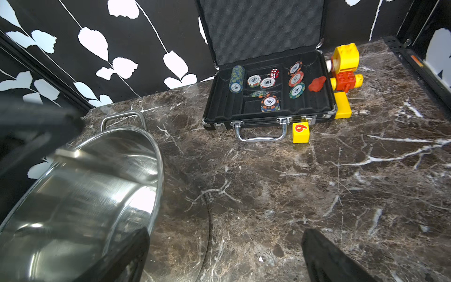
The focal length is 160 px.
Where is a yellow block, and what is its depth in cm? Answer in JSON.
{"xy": [300, 133], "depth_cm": 29.3}
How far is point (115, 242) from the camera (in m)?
0.32
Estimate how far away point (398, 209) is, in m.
0.22
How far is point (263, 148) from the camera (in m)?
0.34
